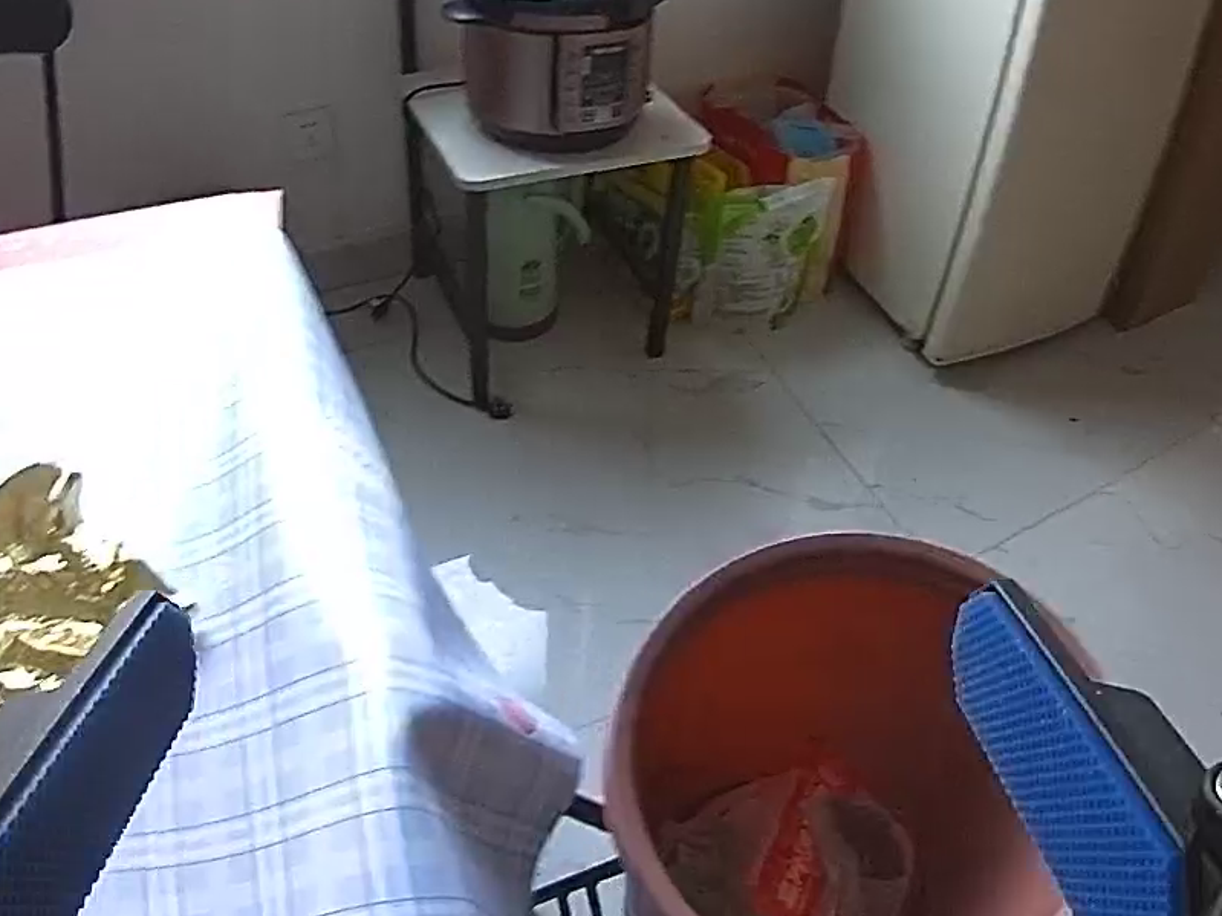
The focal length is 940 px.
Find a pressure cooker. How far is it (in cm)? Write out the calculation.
Location: (552, 12)
Opposite edges: (449, 19), (649, 56)
Size in pixels = sqrt((649 - 449)**2 + (56 - 19)**2) = 203 px
True size ~ 27.5 cm
Depth = focal length * true size / size in pixels = 940 * 27.5 / 203 = 127.3 cm
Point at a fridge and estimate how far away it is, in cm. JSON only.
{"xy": [1011, 68], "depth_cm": 125.0}
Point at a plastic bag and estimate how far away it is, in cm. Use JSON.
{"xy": [799, 869], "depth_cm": 46.0}
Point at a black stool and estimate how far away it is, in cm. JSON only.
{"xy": [0, 12], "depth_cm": 102.5}
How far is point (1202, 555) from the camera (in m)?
1.28
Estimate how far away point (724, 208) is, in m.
1.52
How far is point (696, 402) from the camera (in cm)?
154.8
